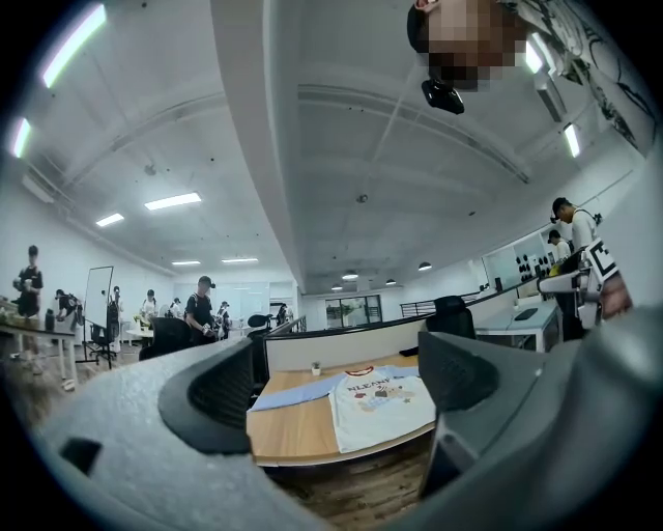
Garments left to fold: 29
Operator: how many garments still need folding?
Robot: There are 29 garments left to fold.
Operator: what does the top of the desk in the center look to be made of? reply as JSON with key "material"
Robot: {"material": "wood"}
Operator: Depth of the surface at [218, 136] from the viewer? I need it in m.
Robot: 1.63m from the camera.
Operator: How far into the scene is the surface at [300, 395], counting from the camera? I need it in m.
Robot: 0.63m from the camera.
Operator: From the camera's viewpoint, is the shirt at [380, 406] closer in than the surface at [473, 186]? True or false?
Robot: true
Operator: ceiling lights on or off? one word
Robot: On
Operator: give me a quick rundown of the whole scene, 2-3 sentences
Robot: A fisheye view of a large white room with several people standing around at workstations. In the middle there's a desk with a printed white T-shirt and a light blue garment on it, with dark gripper parts in the foreground. One person is close to the camera at the top, with their face pixelated.
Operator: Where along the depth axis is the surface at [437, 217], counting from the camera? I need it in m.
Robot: The depth is 4.27m.
